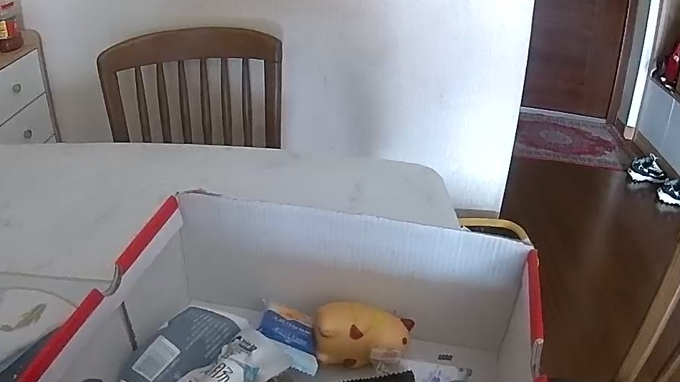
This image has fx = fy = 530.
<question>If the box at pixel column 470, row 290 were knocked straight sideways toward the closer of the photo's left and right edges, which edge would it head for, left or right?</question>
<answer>right</answer>
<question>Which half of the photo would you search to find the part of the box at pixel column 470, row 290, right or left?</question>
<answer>right</answer>
